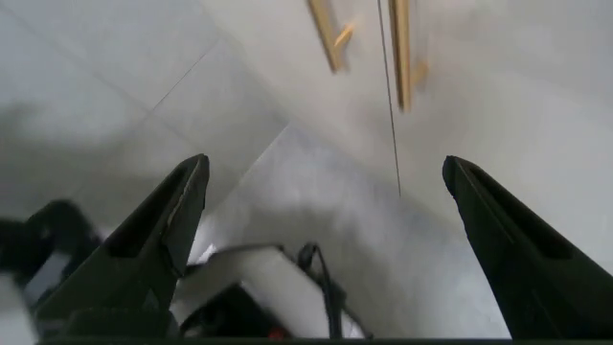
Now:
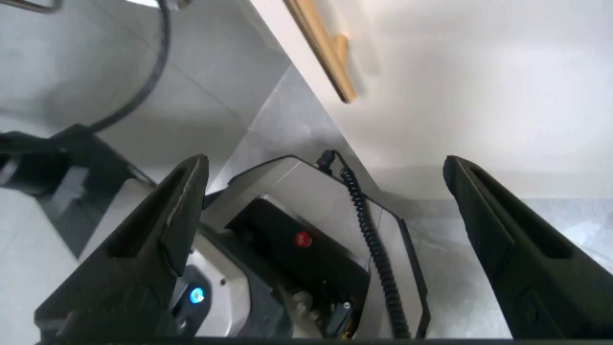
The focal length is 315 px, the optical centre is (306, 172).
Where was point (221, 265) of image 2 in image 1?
out of view
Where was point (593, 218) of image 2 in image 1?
out of view
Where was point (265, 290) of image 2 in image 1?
out of view
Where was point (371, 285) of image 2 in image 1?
out of view
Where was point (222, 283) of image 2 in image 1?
out of view
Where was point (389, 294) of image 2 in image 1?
out of view
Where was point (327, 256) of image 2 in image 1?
out of view
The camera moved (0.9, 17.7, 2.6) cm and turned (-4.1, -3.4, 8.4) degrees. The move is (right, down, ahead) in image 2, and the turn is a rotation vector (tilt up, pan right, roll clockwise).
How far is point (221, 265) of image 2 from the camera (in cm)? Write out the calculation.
Same point in image 1: out of view, so can't triangulate
Depth ≈ 49.5 cm
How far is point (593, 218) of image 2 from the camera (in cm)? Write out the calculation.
Same point in image 1: out of view, so can't triangulate
Depth ≈ 54.8 cm
